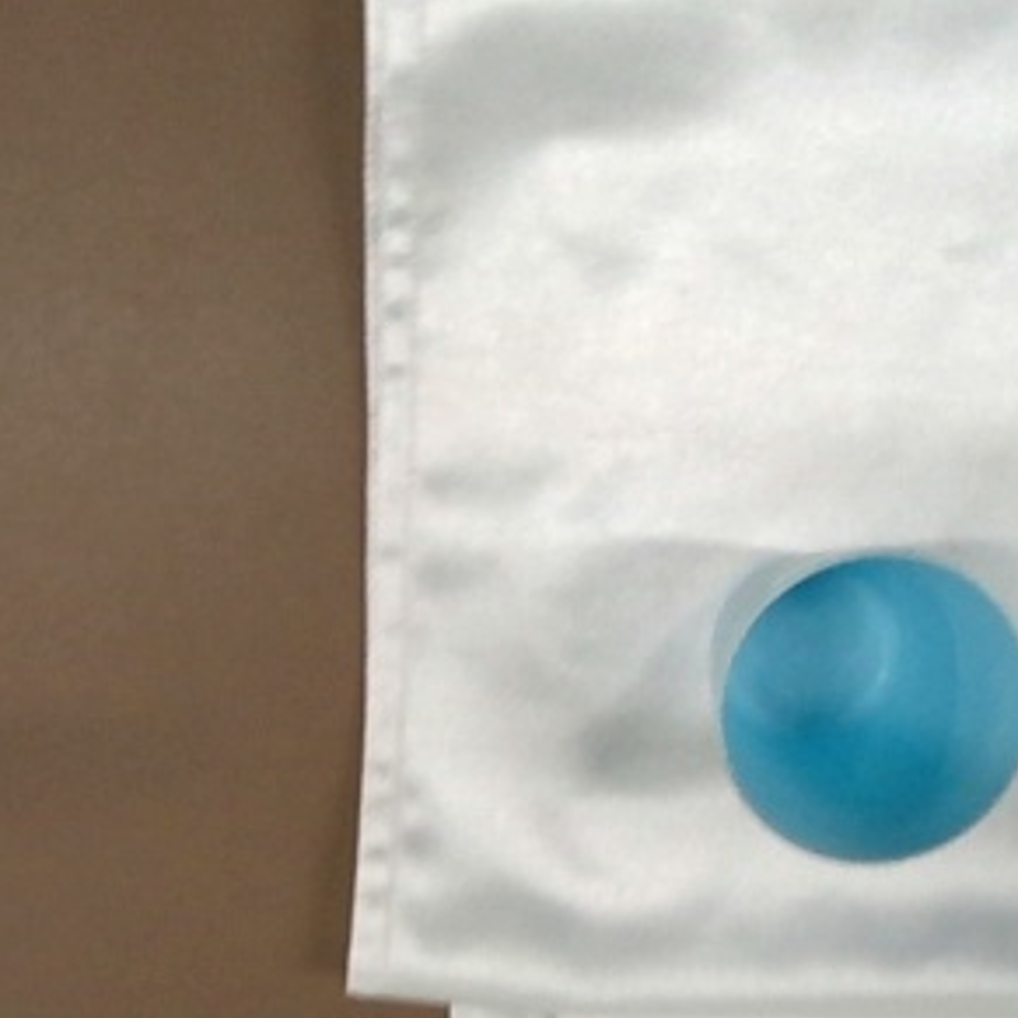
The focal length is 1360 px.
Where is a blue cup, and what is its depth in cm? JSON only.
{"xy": [879, 743], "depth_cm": 32.8}
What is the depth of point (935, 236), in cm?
38.6
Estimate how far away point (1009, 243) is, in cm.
38.7
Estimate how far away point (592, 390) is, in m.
0.390
